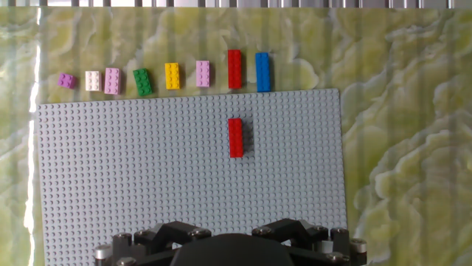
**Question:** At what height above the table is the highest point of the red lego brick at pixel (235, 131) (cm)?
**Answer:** Its top is 1.8 cm up.

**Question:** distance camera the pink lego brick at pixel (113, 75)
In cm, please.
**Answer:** 41.2 cm, roughly.

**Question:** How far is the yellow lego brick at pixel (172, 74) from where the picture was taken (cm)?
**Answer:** 41.3 cm, roughly.

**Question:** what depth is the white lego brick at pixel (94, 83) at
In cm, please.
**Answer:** Looks like 41.2 cm.

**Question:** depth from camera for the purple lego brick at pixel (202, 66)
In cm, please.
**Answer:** Estimated at 41.5 cm.

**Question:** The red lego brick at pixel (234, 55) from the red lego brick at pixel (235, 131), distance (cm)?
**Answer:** About 9.5 cm apart.

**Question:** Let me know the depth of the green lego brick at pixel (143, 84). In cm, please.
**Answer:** Around 41.2 cm.

